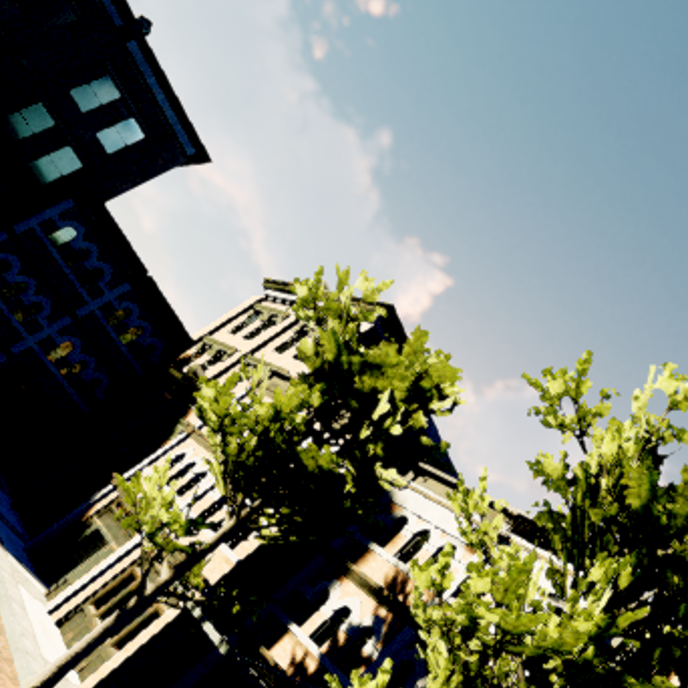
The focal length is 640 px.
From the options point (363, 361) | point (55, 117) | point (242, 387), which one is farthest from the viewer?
point (55, 117)

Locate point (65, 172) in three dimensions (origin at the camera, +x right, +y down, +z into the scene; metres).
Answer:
(-11.42, -7.16, 29.80)

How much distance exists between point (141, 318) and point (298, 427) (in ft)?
64.5

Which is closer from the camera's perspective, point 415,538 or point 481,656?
point 481,656

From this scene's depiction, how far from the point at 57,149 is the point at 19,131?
1411 mm

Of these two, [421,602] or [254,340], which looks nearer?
[421,602]

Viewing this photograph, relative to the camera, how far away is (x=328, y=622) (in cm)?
1574

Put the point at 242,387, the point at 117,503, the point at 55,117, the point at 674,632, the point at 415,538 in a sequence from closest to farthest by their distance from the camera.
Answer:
the point at 674,632, the point at 415,538, the point at 117,503, the point at 242,387, the point at 55,117

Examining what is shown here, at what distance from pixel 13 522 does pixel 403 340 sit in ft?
50.4

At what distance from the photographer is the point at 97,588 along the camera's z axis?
18.1 metres

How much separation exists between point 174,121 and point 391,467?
22.2 meters

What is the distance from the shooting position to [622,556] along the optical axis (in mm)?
8500

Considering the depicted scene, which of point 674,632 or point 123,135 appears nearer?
point 674,632

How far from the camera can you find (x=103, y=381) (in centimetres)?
3100

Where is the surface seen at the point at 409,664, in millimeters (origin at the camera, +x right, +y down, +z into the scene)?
(1485, 7040, 13674)

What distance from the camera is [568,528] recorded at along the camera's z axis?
9.47m

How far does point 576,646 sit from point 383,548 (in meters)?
10.2

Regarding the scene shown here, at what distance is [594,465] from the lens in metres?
9.32

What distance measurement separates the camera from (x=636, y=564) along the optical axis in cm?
777

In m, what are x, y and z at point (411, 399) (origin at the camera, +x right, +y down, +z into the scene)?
(1.61, 1.28, 14.49)

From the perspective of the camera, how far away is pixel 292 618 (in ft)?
53.7

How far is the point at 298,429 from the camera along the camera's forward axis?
505 inches

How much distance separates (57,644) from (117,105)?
22.5 m
